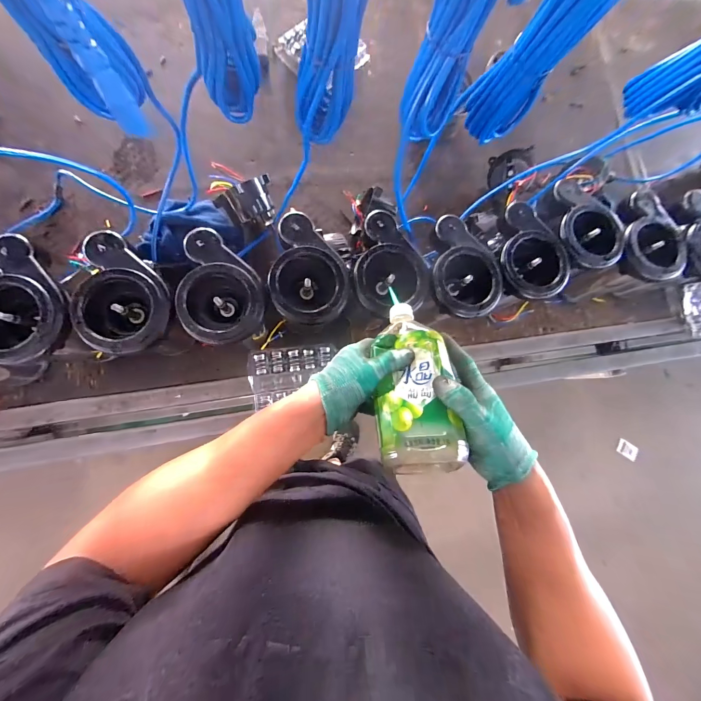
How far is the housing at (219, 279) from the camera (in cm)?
46.2
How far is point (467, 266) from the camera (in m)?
0.485
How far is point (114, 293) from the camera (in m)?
0.412
